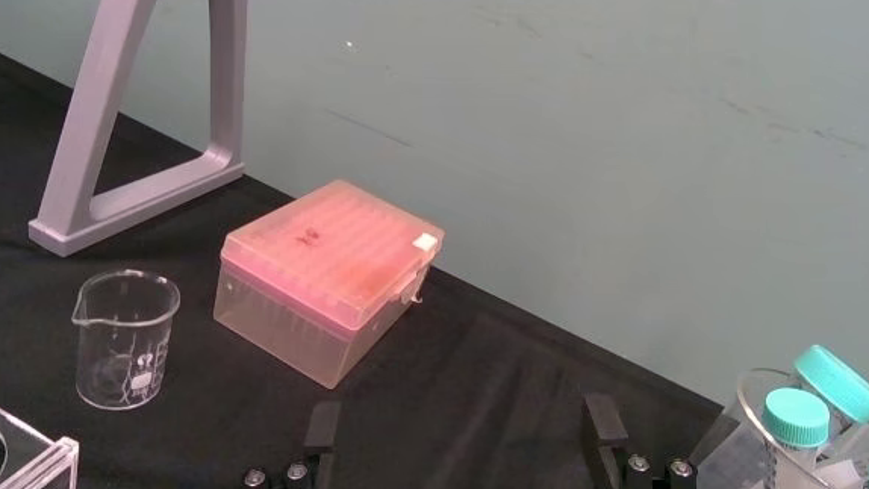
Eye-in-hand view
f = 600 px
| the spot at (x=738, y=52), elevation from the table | 198 mm. |
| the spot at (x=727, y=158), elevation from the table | 102 mm. |
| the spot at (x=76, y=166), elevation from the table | 51 mm. |
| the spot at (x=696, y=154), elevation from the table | 93 mm. |
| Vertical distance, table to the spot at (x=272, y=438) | 0 mm. |
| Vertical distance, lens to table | 225 mm. |
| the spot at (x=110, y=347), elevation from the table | 37 mm. |
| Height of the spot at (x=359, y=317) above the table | 49 mm. |
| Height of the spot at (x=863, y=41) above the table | 245 mm. |
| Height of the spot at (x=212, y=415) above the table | 0 mm. |
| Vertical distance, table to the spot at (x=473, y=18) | 135 mm. |
